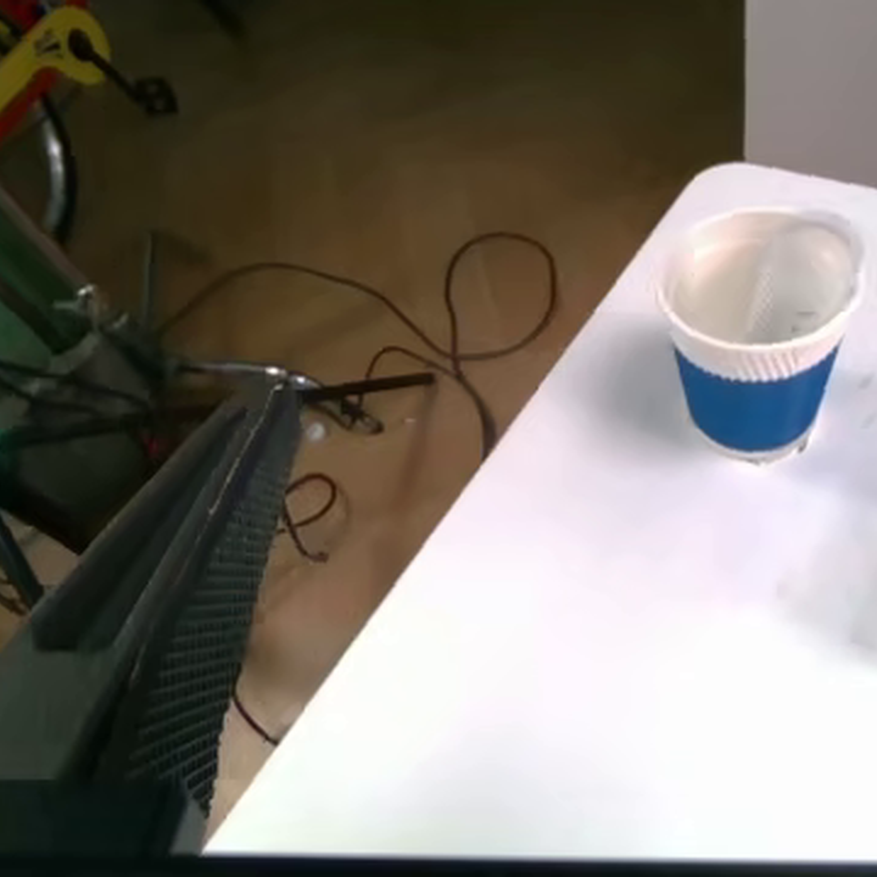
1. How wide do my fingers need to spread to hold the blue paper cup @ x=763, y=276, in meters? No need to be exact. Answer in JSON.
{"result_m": 0.07}
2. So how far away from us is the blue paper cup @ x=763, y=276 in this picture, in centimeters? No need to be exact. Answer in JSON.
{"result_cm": 32}
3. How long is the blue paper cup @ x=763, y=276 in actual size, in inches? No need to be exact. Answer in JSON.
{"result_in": 4}
